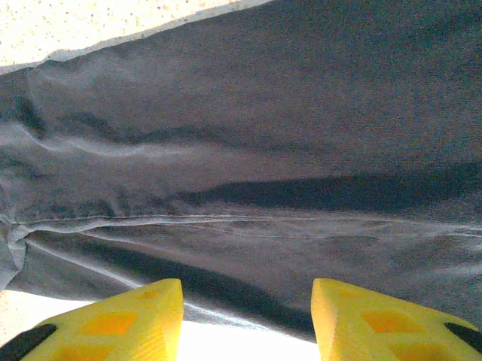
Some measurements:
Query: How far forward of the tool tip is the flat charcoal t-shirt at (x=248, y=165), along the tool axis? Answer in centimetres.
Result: 11.2
